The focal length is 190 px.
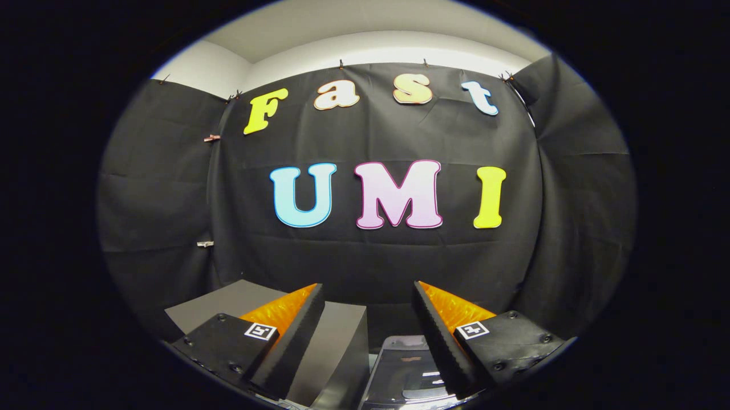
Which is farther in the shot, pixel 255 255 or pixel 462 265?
pixel 255 255

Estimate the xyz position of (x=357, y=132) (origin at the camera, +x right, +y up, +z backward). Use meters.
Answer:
(-0.048, 0.379, -0.703)

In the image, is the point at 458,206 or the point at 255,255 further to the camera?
the point at 255,255

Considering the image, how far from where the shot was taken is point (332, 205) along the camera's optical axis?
0.73 m

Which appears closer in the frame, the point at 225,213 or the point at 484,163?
the point at 484,163

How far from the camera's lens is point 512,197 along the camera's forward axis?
617 millimetres

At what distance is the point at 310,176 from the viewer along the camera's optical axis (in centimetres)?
74.3

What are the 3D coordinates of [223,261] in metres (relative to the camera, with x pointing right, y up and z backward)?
(-0.887, -0.340, -0.846)

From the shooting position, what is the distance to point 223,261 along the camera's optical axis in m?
0.85

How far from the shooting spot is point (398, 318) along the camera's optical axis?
72.0 cm

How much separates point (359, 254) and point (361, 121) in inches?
24.91

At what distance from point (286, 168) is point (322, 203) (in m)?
0.26

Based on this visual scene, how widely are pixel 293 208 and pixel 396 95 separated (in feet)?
2.40

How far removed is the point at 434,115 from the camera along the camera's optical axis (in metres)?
0.65

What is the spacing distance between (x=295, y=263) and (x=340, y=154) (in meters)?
0.58

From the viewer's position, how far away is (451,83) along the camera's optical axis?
2.025ft

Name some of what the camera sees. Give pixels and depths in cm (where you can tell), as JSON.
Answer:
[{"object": "washing machine", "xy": [408, 367]}, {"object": "creased cloth wall", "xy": [376, 256], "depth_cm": 71.9}, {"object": "flat grey box-shaped block", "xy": [336, 341]}]

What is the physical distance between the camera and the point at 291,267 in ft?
2.56
